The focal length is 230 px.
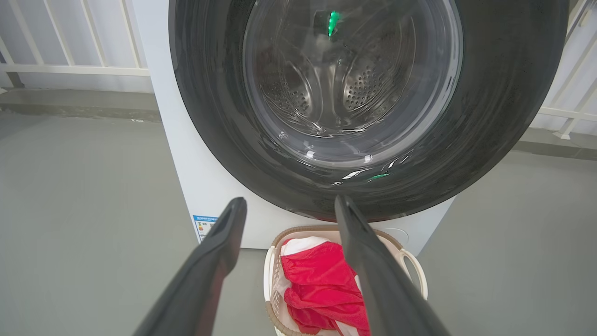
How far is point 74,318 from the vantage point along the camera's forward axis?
0.449 metres

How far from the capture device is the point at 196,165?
45.6 cm

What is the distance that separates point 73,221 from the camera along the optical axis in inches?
25.40

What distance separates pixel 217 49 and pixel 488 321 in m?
0.774

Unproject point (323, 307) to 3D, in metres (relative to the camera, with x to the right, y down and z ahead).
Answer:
(0.047, 0.267, 0.417)

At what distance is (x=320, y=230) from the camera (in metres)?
0.526

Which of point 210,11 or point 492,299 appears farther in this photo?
point 492,299

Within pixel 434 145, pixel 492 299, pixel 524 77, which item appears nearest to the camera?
pixel 524 77

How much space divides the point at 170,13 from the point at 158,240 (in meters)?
0.571

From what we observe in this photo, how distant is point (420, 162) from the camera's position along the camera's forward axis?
38.4 cm

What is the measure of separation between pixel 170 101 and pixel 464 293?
2.548 ft

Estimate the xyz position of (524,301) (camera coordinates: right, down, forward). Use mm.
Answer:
(565, 345, 532)

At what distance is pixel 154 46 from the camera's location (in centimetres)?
33.8

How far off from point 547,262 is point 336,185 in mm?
735

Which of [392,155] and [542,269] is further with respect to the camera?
[542,269]

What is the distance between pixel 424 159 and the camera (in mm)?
380

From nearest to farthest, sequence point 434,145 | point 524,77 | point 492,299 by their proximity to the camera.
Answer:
point 524,77
point 434,145
point 492,299

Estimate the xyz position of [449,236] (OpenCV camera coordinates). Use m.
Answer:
(0.471, 0.229, 0.697)

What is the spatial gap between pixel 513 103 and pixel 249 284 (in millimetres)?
600

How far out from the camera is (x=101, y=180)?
796 mm

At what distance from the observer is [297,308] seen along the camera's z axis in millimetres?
426

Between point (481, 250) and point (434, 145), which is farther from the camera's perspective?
point (481, 250)

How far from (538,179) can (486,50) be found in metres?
1.118
